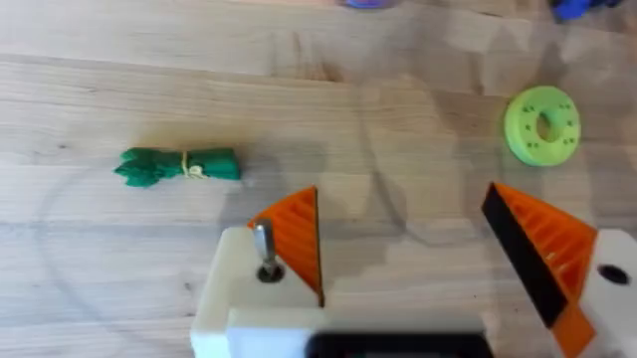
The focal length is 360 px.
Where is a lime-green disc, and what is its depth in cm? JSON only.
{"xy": [542, 100], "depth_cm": 40.1}
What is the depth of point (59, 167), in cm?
31.1
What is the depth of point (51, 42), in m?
0.31
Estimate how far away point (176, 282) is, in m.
0.34
